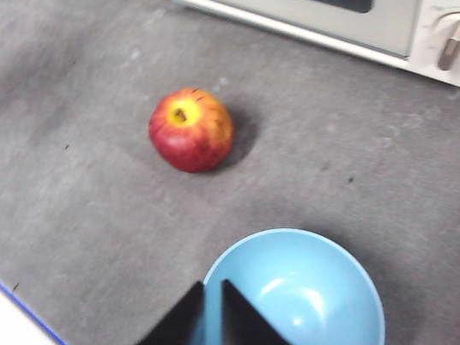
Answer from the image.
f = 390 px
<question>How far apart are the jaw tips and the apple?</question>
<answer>8.6 inches.</answer>
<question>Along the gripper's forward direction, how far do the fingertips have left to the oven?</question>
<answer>9.4 inches.</answer>
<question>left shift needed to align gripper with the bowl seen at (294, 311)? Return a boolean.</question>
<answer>False</answer>
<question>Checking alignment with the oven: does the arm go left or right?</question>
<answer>Right.</answer>
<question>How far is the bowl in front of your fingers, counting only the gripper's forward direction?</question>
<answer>5.7 inches.</answer>
